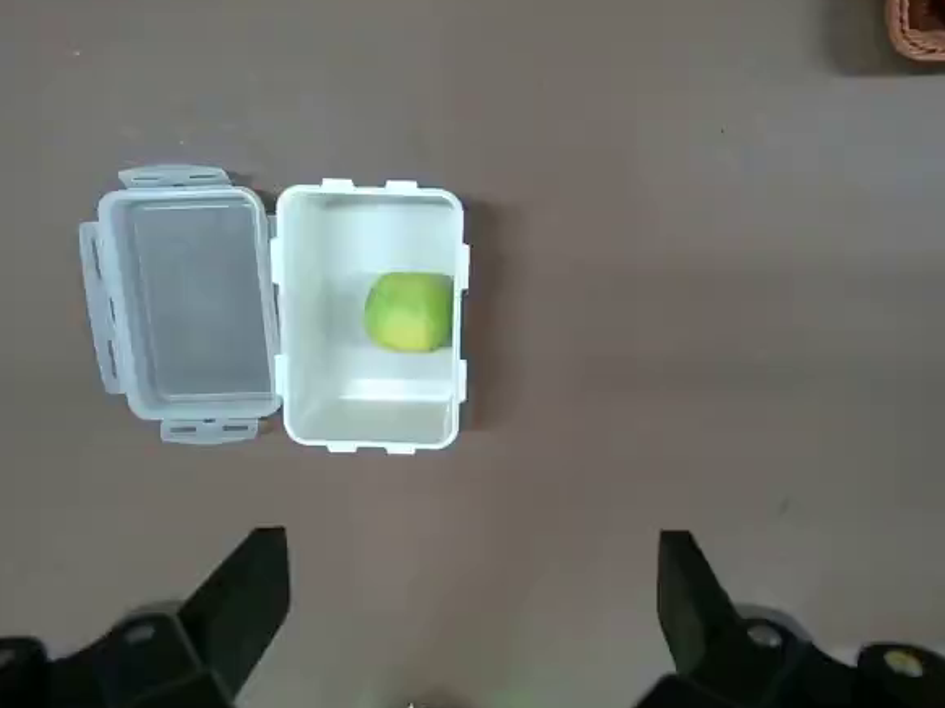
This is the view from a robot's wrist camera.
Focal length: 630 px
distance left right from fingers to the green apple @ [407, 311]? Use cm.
8.5 cm left.
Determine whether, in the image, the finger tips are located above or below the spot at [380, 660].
Above.
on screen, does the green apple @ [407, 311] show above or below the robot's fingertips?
Above.
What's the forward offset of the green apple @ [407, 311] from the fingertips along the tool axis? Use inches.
Roughly 15.1 in.
